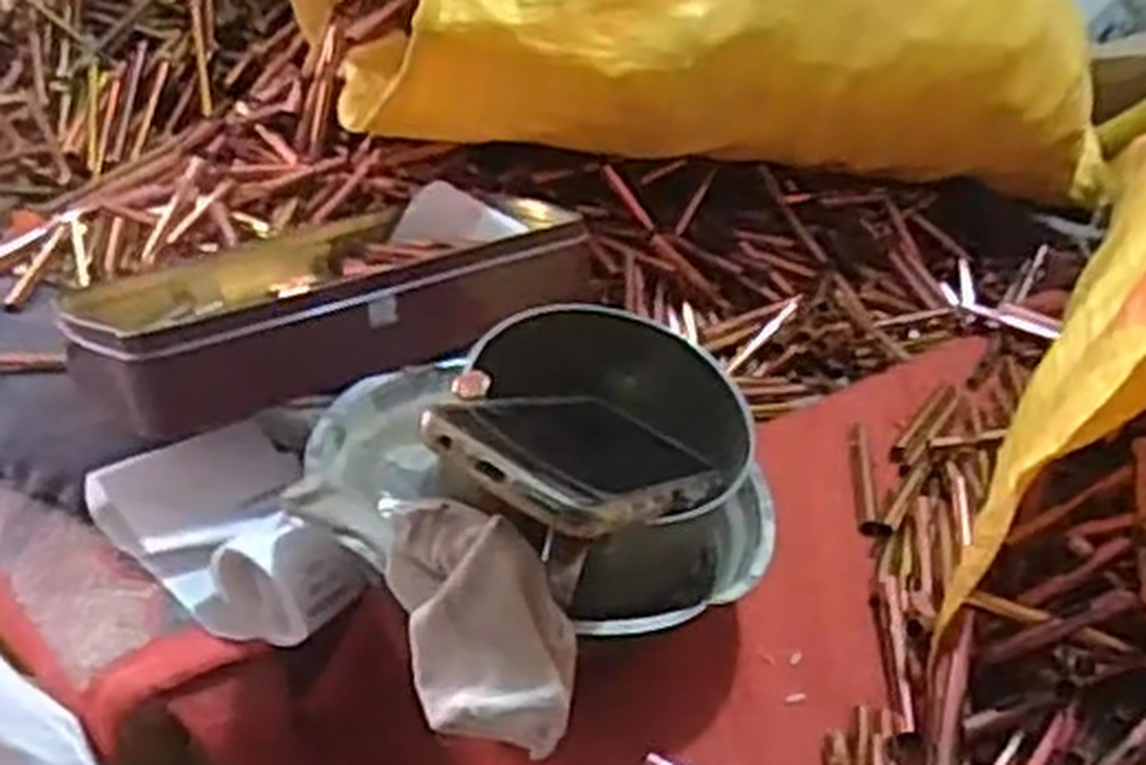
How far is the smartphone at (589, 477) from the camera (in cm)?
49.6
